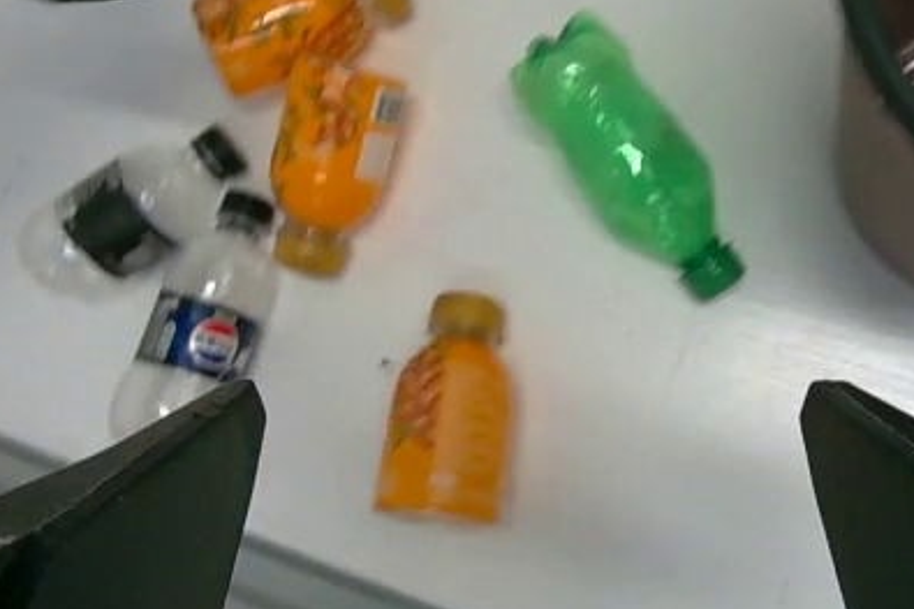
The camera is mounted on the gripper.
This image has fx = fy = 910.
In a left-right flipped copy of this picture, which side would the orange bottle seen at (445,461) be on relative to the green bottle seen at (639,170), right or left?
right

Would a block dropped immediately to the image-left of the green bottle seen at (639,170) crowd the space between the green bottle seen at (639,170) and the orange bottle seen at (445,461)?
yes

